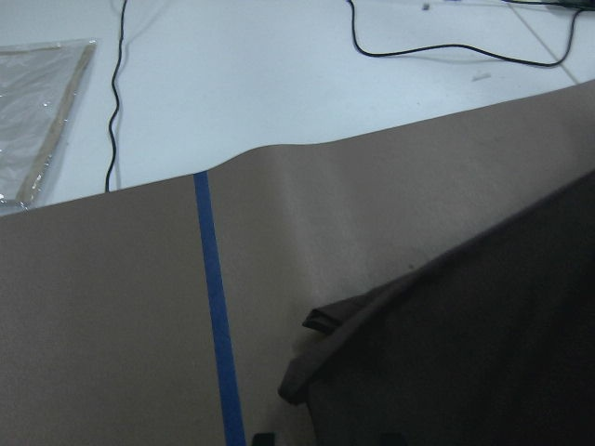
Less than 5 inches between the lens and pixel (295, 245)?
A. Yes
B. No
B
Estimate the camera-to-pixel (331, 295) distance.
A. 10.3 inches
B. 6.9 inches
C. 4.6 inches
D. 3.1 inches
A
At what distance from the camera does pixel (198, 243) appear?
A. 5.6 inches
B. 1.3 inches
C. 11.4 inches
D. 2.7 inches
C
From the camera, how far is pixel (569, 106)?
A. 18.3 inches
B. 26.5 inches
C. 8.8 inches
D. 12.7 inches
D
